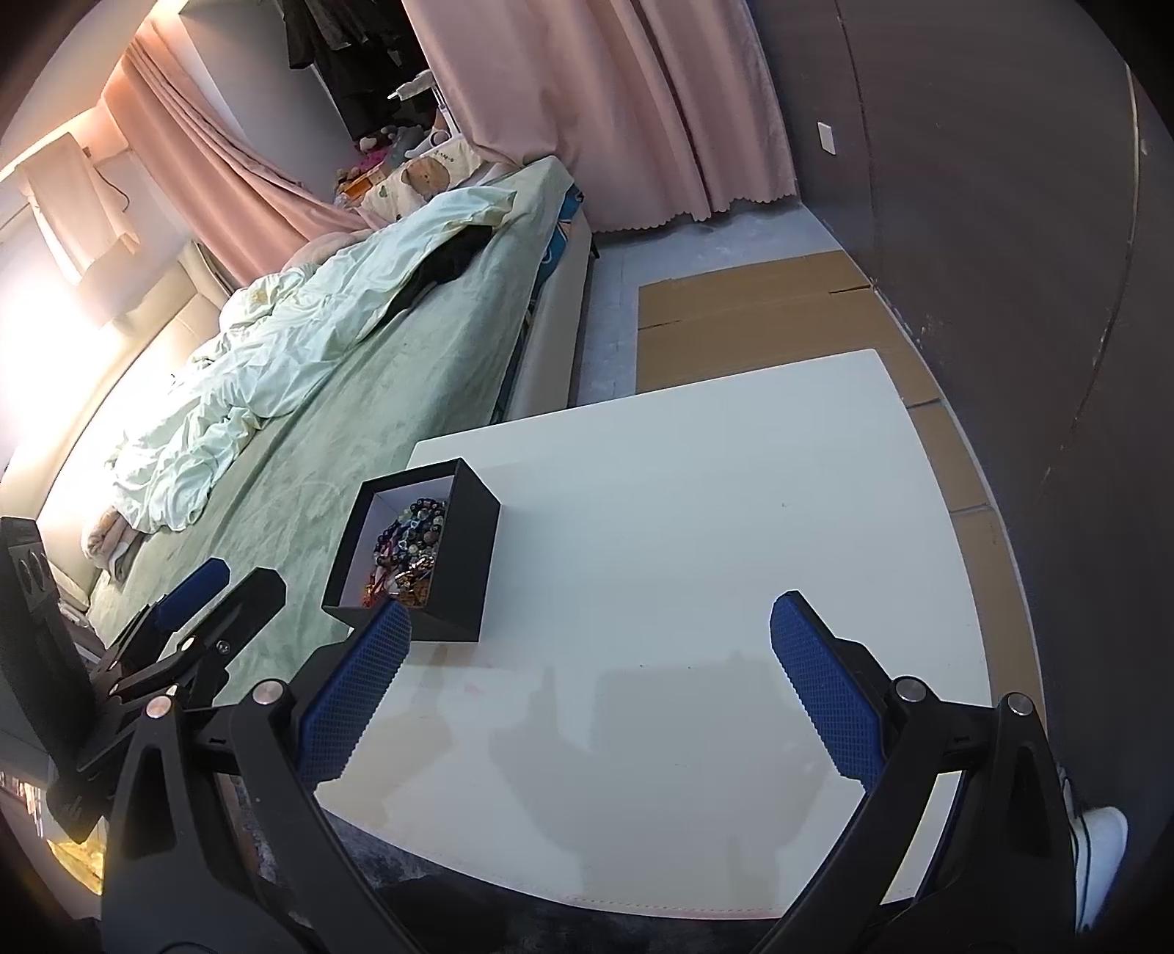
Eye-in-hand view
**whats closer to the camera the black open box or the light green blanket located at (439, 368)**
The black open box

